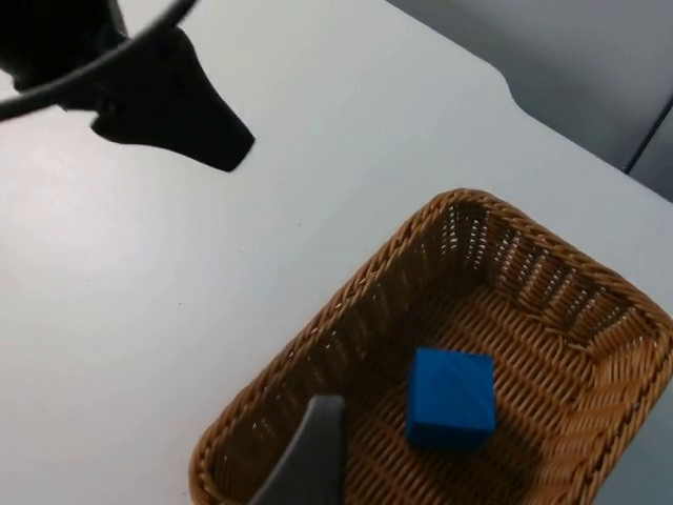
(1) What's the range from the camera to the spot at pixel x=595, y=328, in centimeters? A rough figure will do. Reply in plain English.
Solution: The spot at pixel x=595, y=328 is at a depth of 46 cm.
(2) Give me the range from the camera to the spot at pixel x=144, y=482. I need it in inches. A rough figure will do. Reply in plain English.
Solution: Looking through the camera, the spot at pixel x=144, y=482 is about 17 in away.
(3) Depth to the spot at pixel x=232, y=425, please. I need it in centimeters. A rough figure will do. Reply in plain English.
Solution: From where the picture was taken, the spot at pixel x=232, y=425 is about 38 cm away.
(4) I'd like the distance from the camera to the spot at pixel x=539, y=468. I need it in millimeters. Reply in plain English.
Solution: The estimated depth of the spot at pixel x=539, y=468 from the camera is 424 mm.
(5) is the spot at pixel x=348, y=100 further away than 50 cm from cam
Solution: yep
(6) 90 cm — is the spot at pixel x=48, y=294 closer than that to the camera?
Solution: yep
